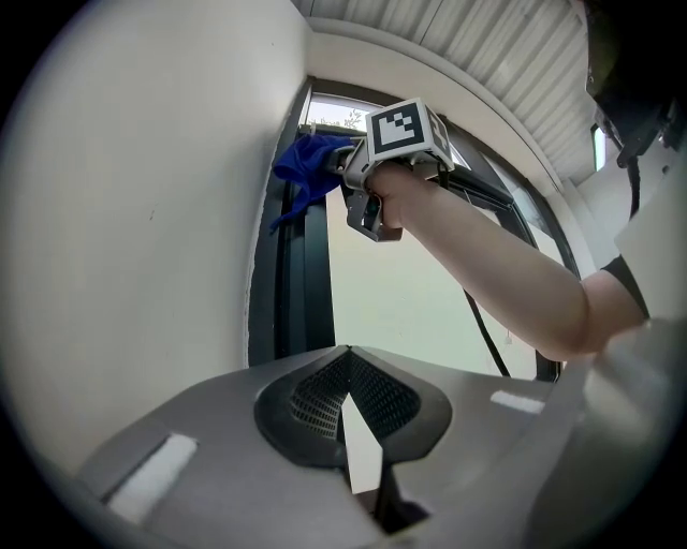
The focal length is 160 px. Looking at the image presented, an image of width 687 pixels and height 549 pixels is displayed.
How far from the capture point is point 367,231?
0.189 meters

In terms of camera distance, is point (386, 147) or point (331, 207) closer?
point (386, 147)

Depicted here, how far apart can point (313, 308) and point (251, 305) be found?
6.8cm

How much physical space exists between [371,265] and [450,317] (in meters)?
0.216

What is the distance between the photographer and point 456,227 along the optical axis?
0.434 ft

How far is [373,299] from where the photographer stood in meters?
0.292

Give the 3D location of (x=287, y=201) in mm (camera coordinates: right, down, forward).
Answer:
(-87, -107, 225)

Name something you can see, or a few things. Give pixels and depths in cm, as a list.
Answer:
- cloth (309,166): 20.1 cm

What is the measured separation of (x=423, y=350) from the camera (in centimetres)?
27.9

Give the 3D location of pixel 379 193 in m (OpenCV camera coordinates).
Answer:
(0.039, -0.089, 0.172)

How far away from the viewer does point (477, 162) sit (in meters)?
0.651

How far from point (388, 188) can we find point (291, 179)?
0.451 ft

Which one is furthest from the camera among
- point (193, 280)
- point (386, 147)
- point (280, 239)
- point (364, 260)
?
point (364, 260)

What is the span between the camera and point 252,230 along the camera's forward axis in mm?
185

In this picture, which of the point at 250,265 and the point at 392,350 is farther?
the point at 392,350

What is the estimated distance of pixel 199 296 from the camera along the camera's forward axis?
88 mm

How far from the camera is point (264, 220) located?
0.642 ft

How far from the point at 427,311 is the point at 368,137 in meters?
0.317
